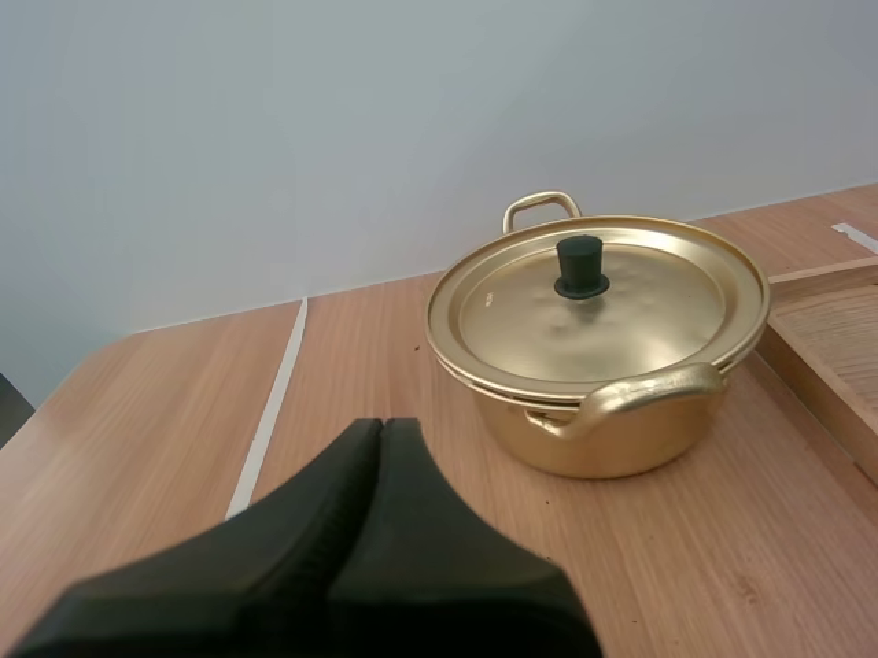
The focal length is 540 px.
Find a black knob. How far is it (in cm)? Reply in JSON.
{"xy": [580, 252], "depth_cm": 26.0}
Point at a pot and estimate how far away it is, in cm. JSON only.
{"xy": [596, 335], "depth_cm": 24.8}
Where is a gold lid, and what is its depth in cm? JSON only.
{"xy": [683, 300], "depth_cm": 25.9}
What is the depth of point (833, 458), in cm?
25.2
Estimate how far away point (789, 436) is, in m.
0.268
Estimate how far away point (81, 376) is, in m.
0.473
